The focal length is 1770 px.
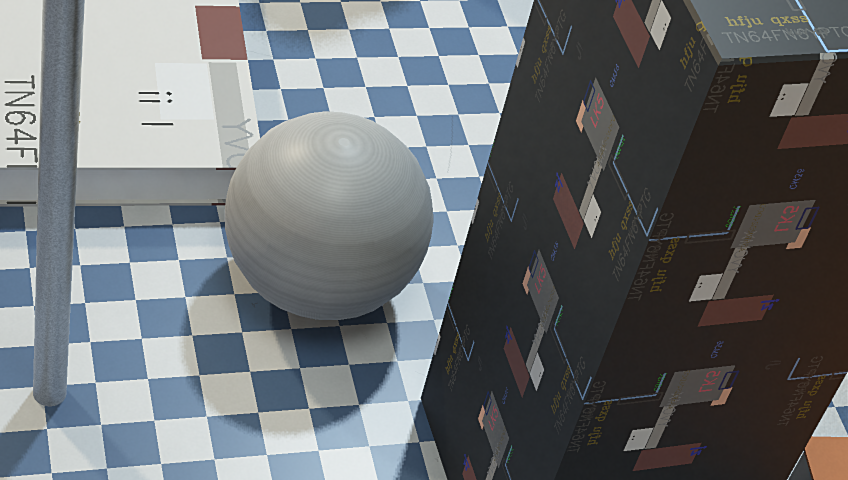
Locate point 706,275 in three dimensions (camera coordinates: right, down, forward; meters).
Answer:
(0.055, 0.007, 0.348)

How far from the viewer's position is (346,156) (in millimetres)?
460

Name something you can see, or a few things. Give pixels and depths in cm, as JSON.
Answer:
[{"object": "ball", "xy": [328, 216], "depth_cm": 45.5}]

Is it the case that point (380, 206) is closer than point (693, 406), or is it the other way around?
point (693, 406)

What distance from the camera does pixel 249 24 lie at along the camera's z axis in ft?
1.88

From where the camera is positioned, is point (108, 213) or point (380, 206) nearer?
point (380, 206)

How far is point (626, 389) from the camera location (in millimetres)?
372

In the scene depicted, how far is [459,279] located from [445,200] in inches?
3.77

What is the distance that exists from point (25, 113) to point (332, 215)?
109mm

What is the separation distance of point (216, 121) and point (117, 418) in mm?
101

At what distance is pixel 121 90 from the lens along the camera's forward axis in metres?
0.52

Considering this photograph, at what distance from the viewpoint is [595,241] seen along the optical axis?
0.36 m

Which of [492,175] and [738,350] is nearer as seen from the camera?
[738,350]

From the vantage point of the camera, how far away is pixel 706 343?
367 millimetres

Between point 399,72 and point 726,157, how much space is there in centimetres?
26.0

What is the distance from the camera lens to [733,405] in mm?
388

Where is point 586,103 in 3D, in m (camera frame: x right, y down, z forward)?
(0.033, -0.028, 0.357)

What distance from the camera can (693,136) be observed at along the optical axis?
0.32 metres
